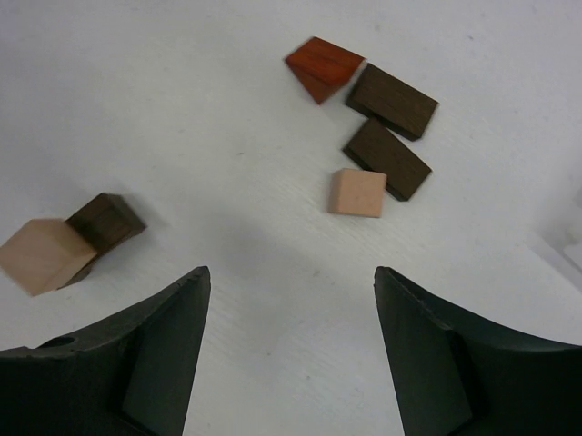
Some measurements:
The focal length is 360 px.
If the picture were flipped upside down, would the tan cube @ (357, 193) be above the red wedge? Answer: yes
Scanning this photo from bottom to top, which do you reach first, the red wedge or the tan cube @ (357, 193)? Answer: the tan cube
